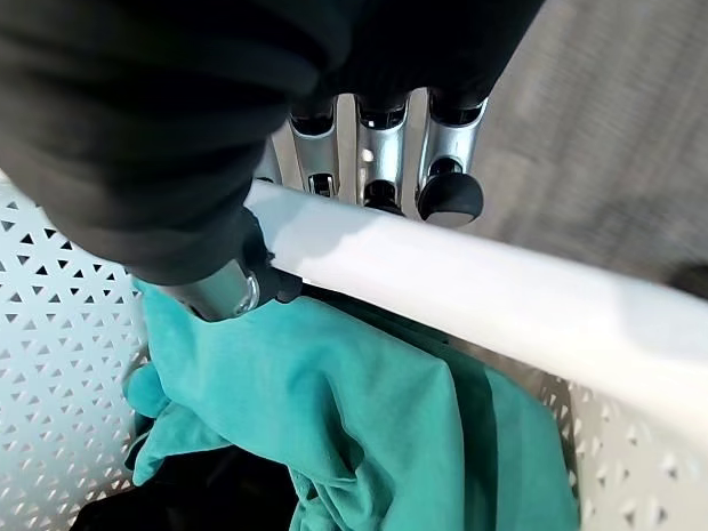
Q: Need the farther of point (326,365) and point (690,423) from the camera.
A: point (326,365)
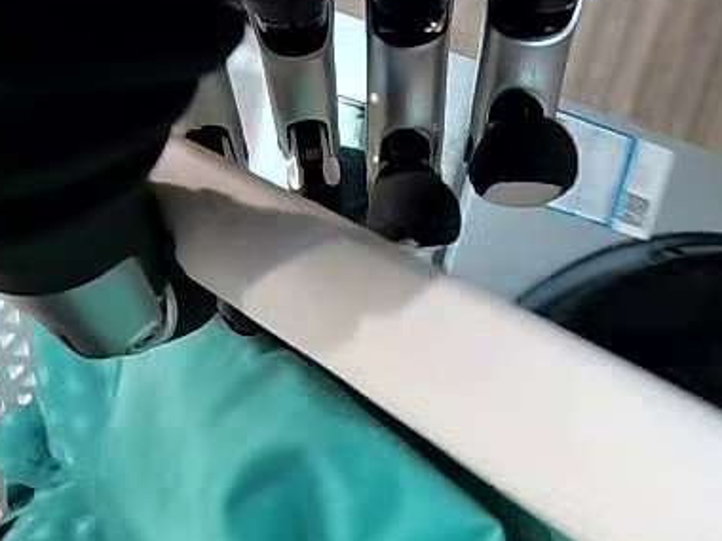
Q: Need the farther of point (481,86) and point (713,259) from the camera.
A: point (713,259)
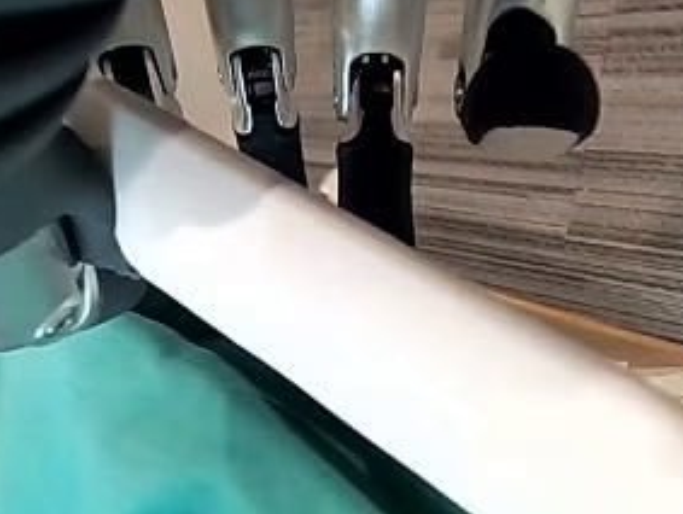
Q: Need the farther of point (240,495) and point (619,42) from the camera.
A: point (619,42)
